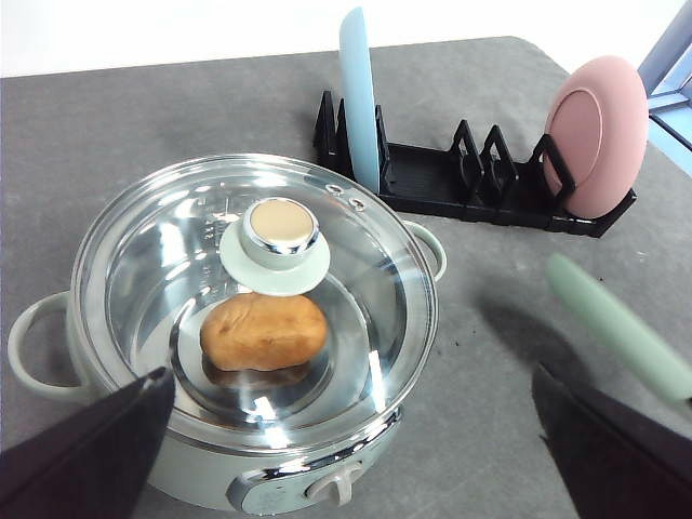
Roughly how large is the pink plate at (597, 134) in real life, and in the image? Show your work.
True size ≈ 17.6 cm
Edge pixels: (584, 65), (617, 204)
Size in pixels = √((617 - 584)² + (204 - 65)²) = 143 px
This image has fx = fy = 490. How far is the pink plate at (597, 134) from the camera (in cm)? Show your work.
Distance from the camera = focal length · true size / size in pixels = 490 · 17.6 / 143 = 60.3 cm
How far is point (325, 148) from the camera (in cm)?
56.4
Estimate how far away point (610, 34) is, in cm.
122.5
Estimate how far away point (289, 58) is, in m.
0.784
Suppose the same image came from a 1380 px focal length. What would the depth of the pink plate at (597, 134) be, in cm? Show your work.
Distance from the camera = focal length · true size / size in pixels = 1380 · 17.6 / 143 = 169.8 cm
